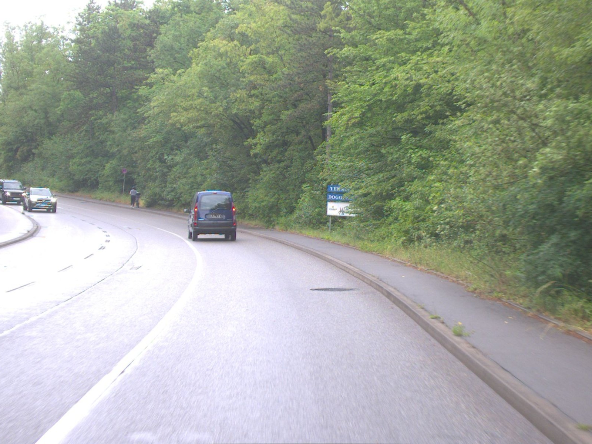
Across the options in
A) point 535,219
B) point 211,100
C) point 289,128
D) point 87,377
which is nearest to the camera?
point 87,377

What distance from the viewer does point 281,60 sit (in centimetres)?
5630

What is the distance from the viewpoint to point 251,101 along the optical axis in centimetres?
6327

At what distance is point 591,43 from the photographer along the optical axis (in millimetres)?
18399

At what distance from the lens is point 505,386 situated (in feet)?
33.2

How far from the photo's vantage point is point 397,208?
129 feet

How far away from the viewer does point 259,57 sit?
188 ft

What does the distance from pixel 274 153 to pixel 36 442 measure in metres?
51.2

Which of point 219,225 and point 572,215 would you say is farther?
point 219,225

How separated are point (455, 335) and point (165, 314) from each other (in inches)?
195

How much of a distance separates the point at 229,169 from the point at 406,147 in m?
35.8

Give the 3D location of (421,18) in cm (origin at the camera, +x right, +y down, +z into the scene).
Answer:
(407, -657, 4116)

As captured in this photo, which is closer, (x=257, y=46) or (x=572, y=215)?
(x=572, y=215)

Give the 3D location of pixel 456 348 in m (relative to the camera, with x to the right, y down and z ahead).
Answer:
(1.65, 1.29, 13.06)

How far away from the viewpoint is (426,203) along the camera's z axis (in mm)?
32114

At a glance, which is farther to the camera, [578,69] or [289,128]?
[289,128]

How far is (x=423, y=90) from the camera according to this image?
118 ft

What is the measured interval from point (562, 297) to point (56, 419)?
8841mm

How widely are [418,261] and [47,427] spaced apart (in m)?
20.5

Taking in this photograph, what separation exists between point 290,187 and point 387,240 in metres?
23.1

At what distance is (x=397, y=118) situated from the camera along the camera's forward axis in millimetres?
36613

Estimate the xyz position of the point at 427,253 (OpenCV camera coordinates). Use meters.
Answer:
(2.90, 0.68, 27.92)

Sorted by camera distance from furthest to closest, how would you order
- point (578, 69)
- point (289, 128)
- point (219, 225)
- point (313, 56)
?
point (289, 128)
point (313, 56)
point (219, 225)
point (578, 69)
